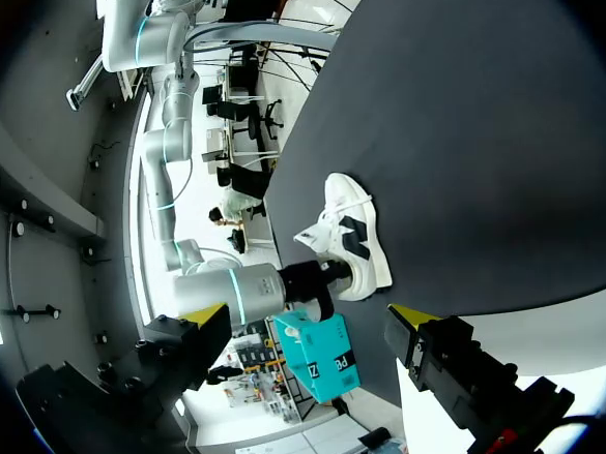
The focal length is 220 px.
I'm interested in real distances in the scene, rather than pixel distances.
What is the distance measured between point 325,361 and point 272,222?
0.851 metres

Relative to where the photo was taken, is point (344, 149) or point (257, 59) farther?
point (257, 59)

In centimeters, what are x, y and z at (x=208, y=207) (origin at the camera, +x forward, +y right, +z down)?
(343.1, -158.4, -32.8)

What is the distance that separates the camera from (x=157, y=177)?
1.883 feet

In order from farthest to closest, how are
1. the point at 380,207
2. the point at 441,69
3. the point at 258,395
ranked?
1. the point at 258,395
2. the point at 380,207
3. the point at 441,69

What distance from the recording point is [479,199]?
0.228 m

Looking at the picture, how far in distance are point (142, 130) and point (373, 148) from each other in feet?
14.820

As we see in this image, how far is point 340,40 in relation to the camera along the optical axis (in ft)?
1.329

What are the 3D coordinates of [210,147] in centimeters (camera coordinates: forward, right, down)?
(368.3, -174.7, -150.0)

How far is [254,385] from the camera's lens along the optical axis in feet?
9.221

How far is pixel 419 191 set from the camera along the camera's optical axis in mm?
332

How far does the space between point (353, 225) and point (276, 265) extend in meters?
3.185

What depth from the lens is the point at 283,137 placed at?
10.169 feet

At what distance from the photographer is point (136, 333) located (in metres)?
2.212

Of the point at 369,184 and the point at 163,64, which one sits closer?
the point at 369,184

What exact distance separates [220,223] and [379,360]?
2.797 meters

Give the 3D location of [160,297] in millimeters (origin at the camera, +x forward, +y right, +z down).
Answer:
(2769, -2243, 1101)

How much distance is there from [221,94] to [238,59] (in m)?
0.918

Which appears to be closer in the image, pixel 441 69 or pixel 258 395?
pixel 441 69

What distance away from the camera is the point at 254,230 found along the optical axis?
3.155 m

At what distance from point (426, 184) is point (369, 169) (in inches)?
5.96

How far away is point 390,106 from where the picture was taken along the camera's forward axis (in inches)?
13.47

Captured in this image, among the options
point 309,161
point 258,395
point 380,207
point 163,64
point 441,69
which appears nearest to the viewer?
point 441,69
